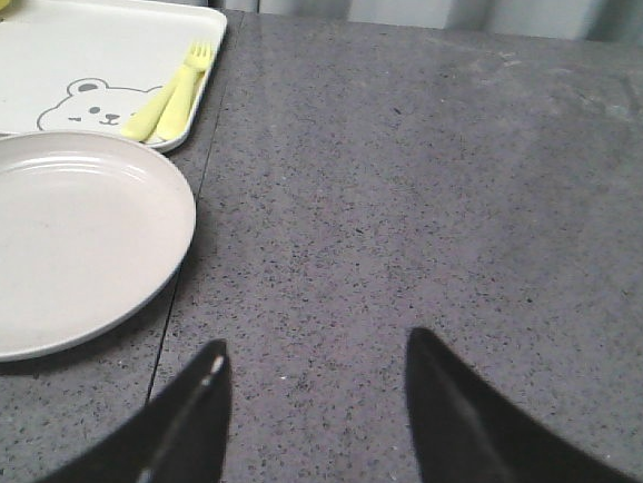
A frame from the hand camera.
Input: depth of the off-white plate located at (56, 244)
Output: 37.0 centimeters
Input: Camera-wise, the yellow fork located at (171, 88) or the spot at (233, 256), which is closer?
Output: The spot at (233, 256)
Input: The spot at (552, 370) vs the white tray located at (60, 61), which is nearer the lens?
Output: The spot at (552, 370)
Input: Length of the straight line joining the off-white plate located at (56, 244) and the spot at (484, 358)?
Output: 28.9 centimeters
